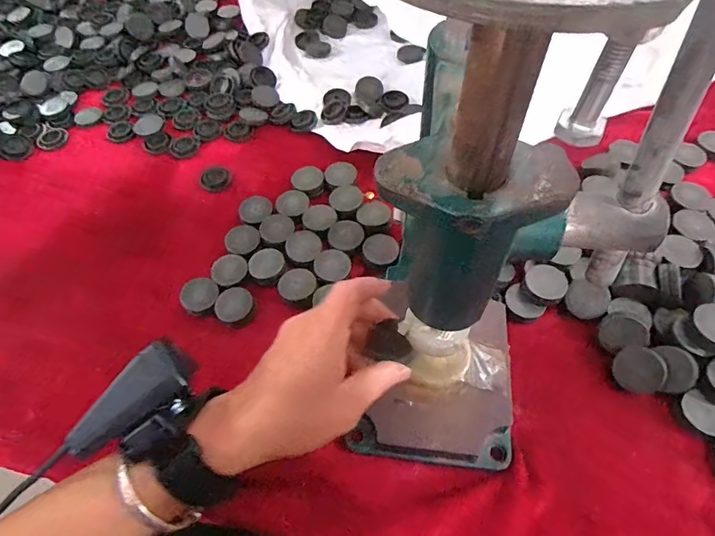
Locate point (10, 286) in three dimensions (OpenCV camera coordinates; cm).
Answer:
(-59.1, 3.2, 73.7)

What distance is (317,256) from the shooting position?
40.1 cm

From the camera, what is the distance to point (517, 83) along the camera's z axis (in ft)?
0.431

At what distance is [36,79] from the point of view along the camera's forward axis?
1.778 ft

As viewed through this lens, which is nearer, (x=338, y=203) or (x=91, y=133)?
(x=338, y=203)

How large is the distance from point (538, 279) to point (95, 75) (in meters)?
0.580

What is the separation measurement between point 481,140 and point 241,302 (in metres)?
0.280

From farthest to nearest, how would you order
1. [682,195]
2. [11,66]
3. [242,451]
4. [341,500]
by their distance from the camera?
[11,66]
[682,195]
[341,500]
[242,451]

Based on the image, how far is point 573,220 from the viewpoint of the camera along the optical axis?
0.207m

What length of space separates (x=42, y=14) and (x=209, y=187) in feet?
1.473

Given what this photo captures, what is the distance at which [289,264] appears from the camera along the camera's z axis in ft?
1.308

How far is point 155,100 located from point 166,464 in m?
0.448

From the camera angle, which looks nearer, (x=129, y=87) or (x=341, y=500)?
(x=341, y=500)

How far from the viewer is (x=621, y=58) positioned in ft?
0.398

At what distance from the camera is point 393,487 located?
31.6 centimetres

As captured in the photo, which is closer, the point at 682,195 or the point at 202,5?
the point at 682,195

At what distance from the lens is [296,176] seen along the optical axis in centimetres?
45.1

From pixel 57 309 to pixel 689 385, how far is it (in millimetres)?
916

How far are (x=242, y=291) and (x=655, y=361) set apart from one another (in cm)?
32.7

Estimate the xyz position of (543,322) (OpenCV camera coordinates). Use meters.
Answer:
(0.151, 0.044, 0.369)

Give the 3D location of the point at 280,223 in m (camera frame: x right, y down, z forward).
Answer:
(-0.074, -0.042, 0.424)

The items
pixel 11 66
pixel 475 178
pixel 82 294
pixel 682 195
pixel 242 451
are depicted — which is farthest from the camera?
pixel 82 294

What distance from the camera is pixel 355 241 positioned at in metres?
0.408
